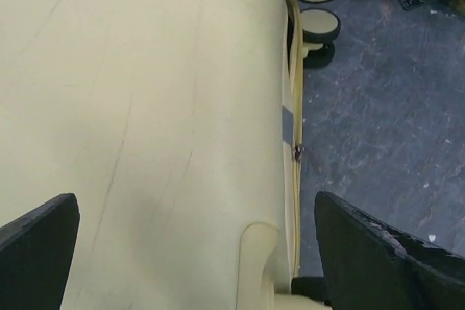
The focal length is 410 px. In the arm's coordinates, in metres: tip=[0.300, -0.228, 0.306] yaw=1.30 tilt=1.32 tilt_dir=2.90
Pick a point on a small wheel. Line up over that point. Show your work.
Small wheel: at (320, 23)
Going straight down, the gripper lands at: (212, 241)
Error right in the image ≈ 0.115 m
Error up in the image ≈ 0.274 m
Image right, in the arm's axes = (cos(yaw), sin(yaw)) = (cos(1.30), sin(1.30)) = (0.267, 0.964)
Image up, in the arm's axes = (-sin(yaw), cos(yaw)) = (-0.964, 0.267)
Move = error right × image right + error up × image up = 0.115 × (0.267, 0.964) + 0.274 × (-0.964, 0.267) = (-0.233, 0.184) m
Target = tip + move = (0.300, -0.228) + (-0.233, 0.184) = (0.067, -0.044) m
Length of the move = √((-0.233)² + 0.184²) = 0.297 m
Lined up to begin with (within 0.02 m)? 0.297 ≥ 0.02, so no
